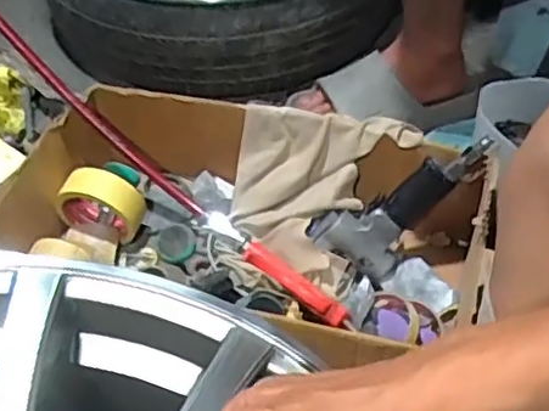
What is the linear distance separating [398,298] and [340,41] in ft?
1.358

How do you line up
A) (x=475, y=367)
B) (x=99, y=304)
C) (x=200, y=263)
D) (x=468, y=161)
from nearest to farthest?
(x=475, y=367)
(x=99, y=304)
(x=468, y=161)
(x=200, y=263)

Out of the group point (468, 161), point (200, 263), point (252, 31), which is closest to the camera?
point (468, 161)

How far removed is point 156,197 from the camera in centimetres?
88.5

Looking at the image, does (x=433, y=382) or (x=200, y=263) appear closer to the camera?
(x=433, y=382)

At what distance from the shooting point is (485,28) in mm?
1156

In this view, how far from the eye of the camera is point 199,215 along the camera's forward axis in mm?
830

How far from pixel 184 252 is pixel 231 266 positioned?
0.059 metres

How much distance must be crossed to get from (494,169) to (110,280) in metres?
0.423

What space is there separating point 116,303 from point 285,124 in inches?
17.48

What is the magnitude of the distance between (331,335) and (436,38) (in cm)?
45.5

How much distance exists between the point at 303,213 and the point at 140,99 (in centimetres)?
23.8

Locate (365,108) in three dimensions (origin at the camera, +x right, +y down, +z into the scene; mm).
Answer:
(137, -146, 1072)

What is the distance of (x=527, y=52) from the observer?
3.431ft

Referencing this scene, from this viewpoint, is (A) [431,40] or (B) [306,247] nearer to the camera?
(B) [306,247]

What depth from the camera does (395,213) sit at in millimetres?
771

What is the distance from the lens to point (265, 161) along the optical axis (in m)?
0.832

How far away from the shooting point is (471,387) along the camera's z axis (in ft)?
0.915

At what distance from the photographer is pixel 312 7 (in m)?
0.945

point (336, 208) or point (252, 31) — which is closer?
point (336, 208)

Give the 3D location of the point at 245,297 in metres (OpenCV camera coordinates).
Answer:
(-0.032, 0.100, 0.777)

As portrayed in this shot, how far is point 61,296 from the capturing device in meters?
0.402

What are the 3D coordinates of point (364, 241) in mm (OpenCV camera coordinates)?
(99, 39, 780)
